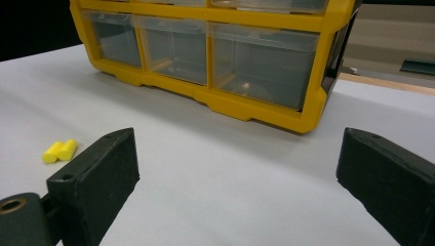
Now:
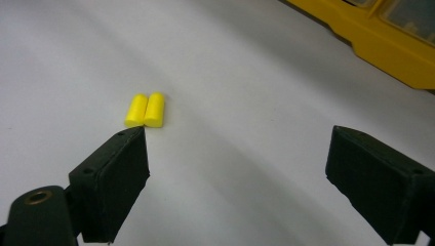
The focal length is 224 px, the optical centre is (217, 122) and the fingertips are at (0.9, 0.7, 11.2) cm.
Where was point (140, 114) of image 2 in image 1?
[55, 150]
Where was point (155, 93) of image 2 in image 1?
[70, 139]
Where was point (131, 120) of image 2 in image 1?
[48, 153]
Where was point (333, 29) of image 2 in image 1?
[195, 98]
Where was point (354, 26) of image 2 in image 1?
[202, 94]
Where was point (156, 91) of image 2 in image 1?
[71, 138]
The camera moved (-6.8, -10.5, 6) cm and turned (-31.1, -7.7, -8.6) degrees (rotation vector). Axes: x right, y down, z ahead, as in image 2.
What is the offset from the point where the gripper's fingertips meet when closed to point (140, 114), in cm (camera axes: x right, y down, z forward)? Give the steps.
Same point in image 1: (55, 150)
Lens distortion: small
Corrected for the turn = (55, 150) rotated by (31.1, 7.7, 8.6) degrees = (90, 1)
Parallax in y = 1 − 114 = -113 px
Pixels from centre = 1 − 122 = -121 px
Depth = (focal length × move down − pixels from centre × move ahead) ÷ parallax = (224 × (-10.5) − (-121) × 6) ÷ (-113) = (-2352 − (-726)) ÷ (-113) = -1626 ÷ (-113) = 14.4 cm
Right of the camera = (x − centre x) × depth ÷ focal length = (140 − 217) × 14.4 ÷ 224 = -5.0 cm
Down from the camera = (y − centre y) × depth ÷ focal length = (114 − 122) × 14.4 ÷ 224 = -0.5 cm
From the fingertips = (right, down, depth) − fingertips = (-5.0, -0.5, 14.4) − (0.9, 0.7, 11.2) = (-5.9, -1.2, 3.2) cm
If I closed now, would that point be between the fingertips? no
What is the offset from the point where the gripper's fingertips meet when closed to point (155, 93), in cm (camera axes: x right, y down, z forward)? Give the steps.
Same point in image 1: (70, 139)
Lens distortion: small
Corrected for the turn = (70, 139) rotated by (31.1, 7.7, 8.6) degrees = (102, -10)
Parallax in y = -10 − 93 = -103 px
Pixels from centre = -10 − 122 = -132 px
Depth = (focal length × move down − pixels from centre × move ahead) ÷ parallax = (224 × (-10.5) − (-132) × 6) ÷ (-103) = (-2352 − (-792)) ÷ (-103) = -1560 ÷ (-103) = 15.1 cm
Right of the camera = (x − centre x) × depth ÷ focal length = (155 − 217) × 15.1 ÷ 224 = -4.2 cm
Down from the camera = (y − centre y) × depth ÷ focal length = (93 − 122) × 15.1 ÷ 224 = -2.0 cm
From the fingertips = (right, down, depth) − fingertips = (-4.2, -2.0, 15.1) − (0.9, 0.7, 11.2) = (-5.1, -2.7, 3.9) cm
If I closed now, would that point be between the fingertips? no
